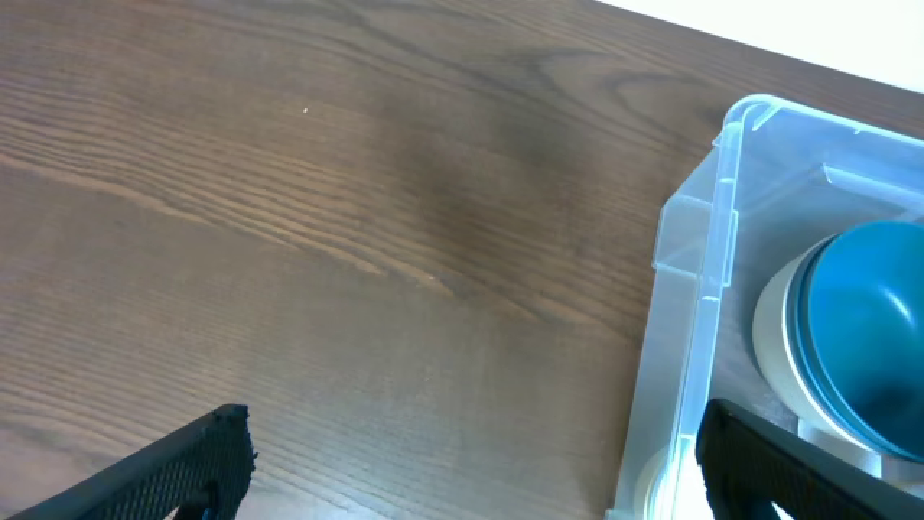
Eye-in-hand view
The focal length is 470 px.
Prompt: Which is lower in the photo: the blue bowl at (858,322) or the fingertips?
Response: the fingertips

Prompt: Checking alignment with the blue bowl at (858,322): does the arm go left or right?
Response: right

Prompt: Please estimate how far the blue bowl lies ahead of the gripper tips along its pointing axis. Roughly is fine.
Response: approximately 0.25 meters

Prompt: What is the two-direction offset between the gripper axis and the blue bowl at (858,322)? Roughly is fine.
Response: right by 0.32 meters / down by 0.14 meters

